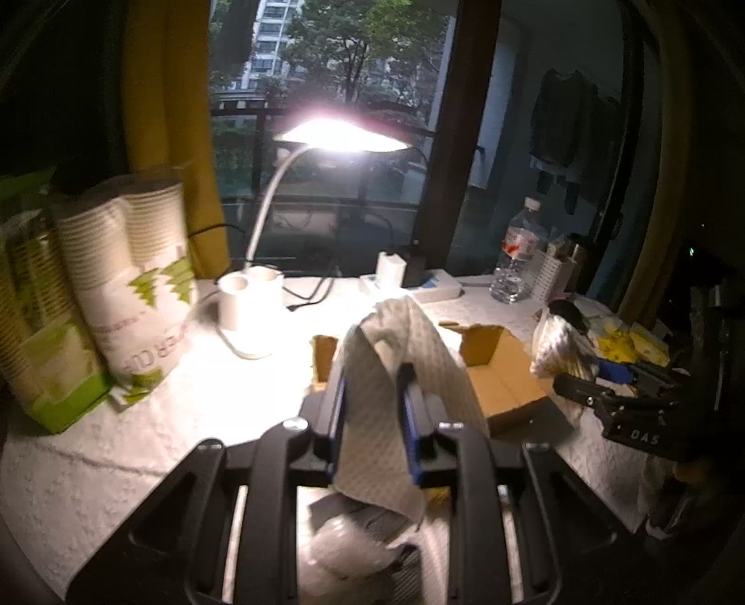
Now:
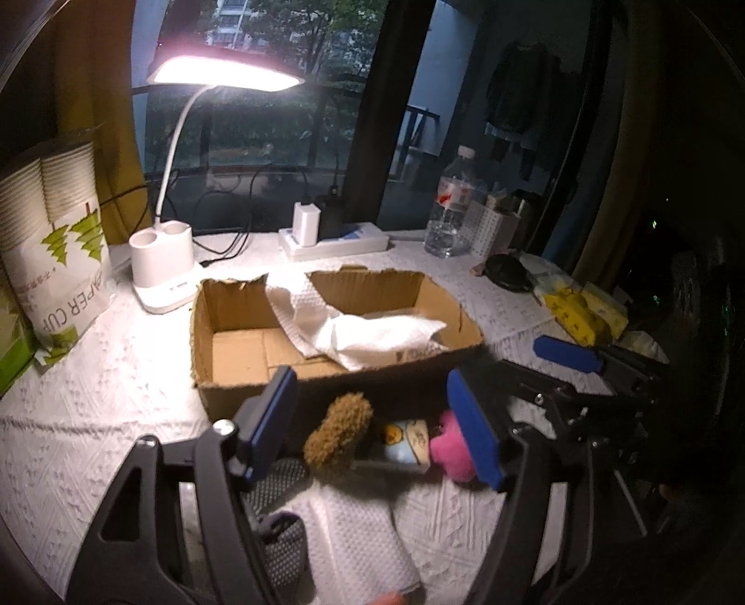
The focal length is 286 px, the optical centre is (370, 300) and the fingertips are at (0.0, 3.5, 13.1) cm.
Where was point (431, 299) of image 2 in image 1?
[509, 351]
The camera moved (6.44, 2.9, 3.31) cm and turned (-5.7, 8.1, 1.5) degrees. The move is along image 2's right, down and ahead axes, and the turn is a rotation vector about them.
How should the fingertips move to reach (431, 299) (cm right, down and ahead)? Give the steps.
Match in image 1: (509, 351)
Lens distortion: too large to triangulate
Depth ≈ 34.2 cm
Right of the camera ≈ 7.5 cm
Down from the camera ≈ -0.1 cm
From the fingertips = (right, down, depth) - fingertips = (7.5, -0.1, 34.2) - (0.0, 3.5, 13.1) = (7.5, -3.6, 21.1) cm
Between the fingers? no
